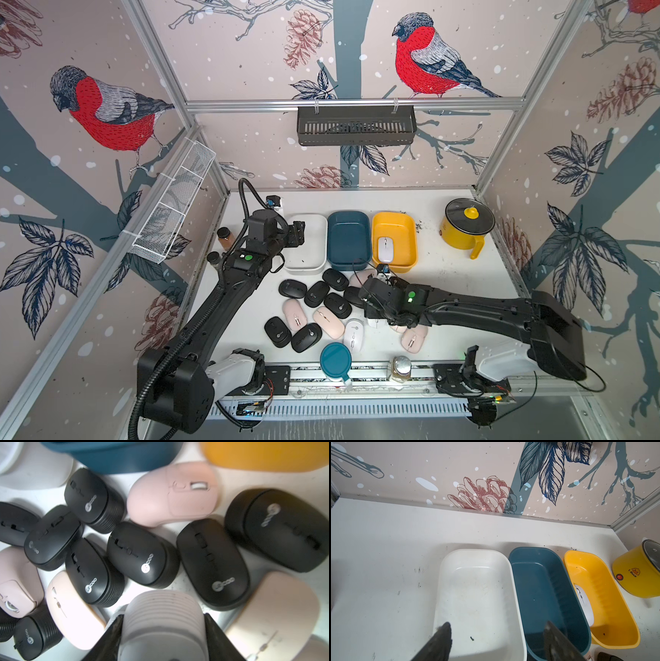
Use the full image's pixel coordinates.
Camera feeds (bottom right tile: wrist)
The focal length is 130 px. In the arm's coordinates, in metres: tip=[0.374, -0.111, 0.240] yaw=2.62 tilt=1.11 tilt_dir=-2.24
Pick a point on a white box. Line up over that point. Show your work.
White box: pixel (473, 584)
Where the gripper would land: (468, 643)
Offset right in the image: about -0.003 m
Offset up in the image: about 0.119 m
Image right, in the arm's axes = (cos(yaw), sin(yaw)) = (cos(2.62), sin(2.62)) = (-0.867, 0.498)
Image up, in the arm's axes = (-sin(yaw), cos(yaw)) = (-0.498, -0.867)
Move = offset right * image right + offset up * image up = -0.003 * (-0.867, 0.498) + 0.119 * (-0.498, -0.867) = (-0.057, -0.105) m
Goal = tip + move = (0.374, -0.111) + (-0.057, -0.105) = (0.317, -0.216) m
Length of the move = sqrt((-0.057)^2 + (-0.105)^2) = 0.119 m
Already lined up (within 0.02 m)? 0.119 >= 0.02, so no
